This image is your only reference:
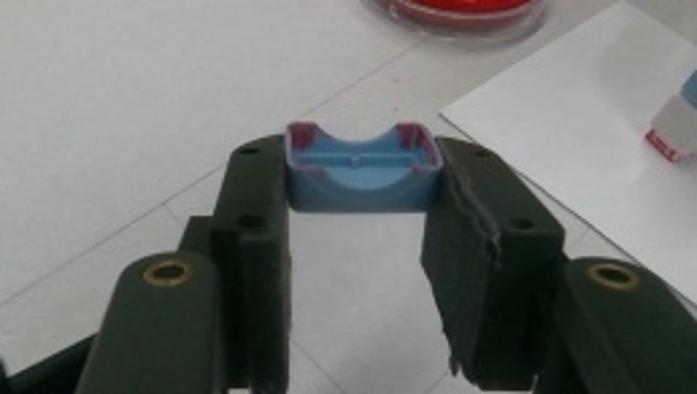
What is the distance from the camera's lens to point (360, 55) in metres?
0.219

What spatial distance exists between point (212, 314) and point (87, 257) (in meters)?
0.106

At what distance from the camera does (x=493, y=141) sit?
197 millimetres

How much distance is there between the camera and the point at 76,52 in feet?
0.679

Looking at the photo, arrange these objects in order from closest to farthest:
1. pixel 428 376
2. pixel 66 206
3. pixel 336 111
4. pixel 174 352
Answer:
pixel 174 352 < pixel 428 376 < pixel 66 206 < pixel 336 111

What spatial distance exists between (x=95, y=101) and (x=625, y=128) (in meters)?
0.179

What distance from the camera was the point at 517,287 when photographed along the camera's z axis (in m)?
0.084

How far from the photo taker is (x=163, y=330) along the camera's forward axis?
0.210 ft

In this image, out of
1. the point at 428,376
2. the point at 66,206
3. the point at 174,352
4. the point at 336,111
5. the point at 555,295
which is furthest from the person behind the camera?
the point at 336,111

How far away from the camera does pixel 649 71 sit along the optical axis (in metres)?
0.226

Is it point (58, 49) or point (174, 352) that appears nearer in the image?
point (174, 352)

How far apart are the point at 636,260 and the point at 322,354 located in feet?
0.315

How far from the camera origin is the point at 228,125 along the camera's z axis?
0.192 m

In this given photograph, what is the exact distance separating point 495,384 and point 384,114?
126mm

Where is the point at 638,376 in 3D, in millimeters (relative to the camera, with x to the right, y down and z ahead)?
(30, 19, 61)

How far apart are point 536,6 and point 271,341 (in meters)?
0.195

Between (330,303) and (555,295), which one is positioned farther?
(330,303)

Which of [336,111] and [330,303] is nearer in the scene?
[330,303]

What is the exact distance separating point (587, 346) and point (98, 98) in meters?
0.175

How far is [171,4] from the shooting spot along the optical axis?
0.228 m

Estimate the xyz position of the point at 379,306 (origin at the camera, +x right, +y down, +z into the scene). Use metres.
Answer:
(0.008, 0.029, 0.155)

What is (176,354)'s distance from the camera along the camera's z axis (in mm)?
61

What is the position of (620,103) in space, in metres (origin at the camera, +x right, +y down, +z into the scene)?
(0.095, -0.032, 0.214)
